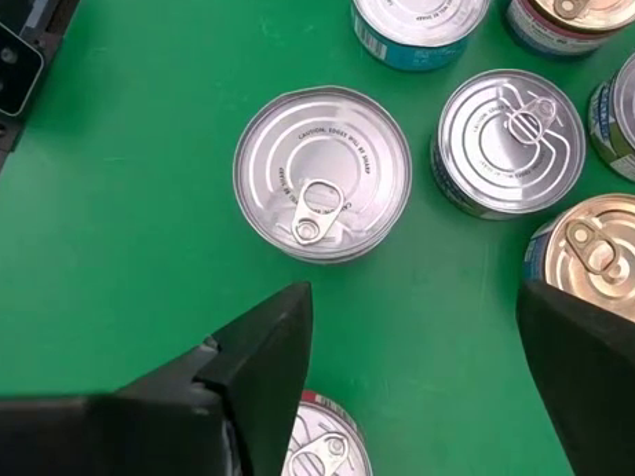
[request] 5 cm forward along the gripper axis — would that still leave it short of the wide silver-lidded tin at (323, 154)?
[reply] yep
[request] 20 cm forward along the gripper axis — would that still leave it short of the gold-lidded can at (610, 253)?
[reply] nope
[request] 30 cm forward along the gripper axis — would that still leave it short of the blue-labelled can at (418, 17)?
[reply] nope
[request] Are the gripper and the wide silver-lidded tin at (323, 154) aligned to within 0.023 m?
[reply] nope
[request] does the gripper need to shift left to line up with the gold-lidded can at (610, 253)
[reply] nope
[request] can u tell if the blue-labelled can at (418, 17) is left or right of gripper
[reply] right
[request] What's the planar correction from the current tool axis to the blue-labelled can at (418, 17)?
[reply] right: 2.0 cm, up: 7.9 cm
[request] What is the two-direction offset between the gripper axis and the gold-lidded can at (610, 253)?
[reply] right: 12.1 cm, down: 4.2 cm
